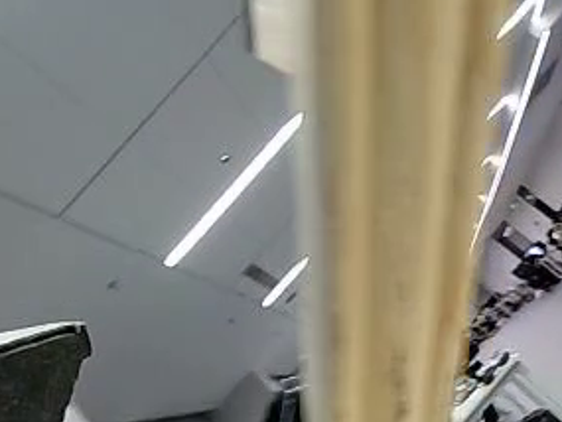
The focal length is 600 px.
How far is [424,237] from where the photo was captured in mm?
128

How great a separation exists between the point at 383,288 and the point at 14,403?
77 mm

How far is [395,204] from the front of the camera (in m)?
0.124

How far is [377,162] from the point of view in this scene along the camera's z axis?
12.0 centimetres

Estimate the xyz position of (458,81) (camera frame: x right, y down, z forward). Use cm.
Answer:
(3.3, -2.4, 11.4)

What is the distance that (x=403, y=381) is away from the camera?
0.145 m

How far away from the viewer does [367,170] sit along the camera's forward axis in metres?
0.120

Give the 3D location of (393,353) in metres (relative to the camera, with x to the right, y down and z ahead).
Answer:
(0.027, 0.034, 0.140)

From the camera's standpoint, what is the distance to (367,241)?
0.414 ft

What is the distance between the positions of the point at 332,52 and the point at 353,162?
0.068ft

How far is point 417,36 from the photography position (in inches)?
4.31

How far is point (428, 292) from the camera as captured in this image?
13.4 cm

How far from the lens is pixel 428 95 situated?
115mm

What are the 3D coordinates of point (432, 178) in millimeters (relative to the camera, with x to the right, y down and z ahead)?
(31, -7, 123)
